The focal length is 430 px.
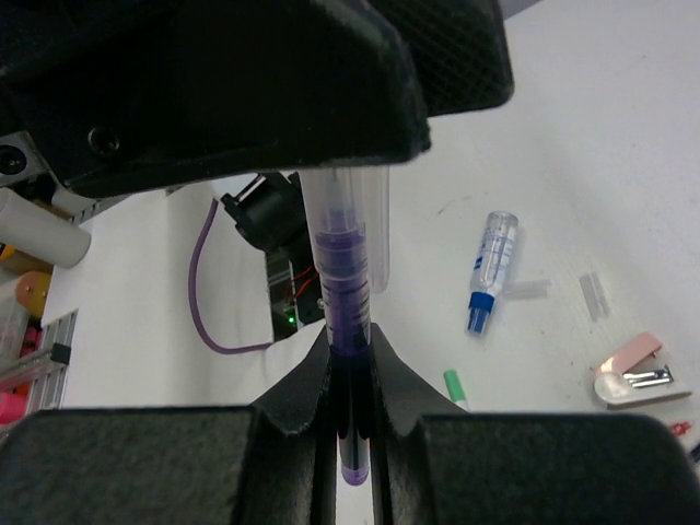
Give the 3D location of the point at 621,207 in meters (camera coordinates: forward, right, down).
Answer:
(0.417, 0.258, -0.061)

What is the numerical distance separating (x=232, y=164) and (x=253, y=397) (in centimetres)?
47.1

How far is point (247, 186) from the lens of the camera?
440mm

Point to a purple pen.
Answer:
(348, 287)

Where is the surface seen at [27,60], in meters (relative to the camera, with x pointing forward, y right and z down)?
(0.078, -0.061, -0.038)

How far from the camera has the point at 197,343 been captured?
577mm

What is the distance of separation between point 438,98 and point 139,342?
0.670m

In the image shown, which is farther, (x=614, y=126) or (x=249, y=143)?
(x=614, y=126)

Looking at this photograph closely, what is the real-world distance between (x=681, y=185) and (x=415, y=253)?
0.266 m

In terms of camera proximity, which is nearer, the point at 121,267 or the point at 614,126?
the point at 614,126

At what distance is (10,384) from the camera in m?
0.712

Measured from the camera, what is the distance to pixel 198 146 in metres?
0.075

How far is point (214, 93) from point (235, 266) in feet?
1.848

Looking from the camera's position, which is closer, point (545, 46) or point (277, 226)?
point (277, 226)

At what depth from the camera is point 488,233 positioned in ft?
1.439

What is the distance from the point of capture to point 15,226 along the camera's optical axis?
700 millimetres

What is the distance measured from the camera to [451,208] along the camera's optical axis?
1.646ft

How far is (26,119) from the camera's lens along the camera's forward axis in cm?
8.3
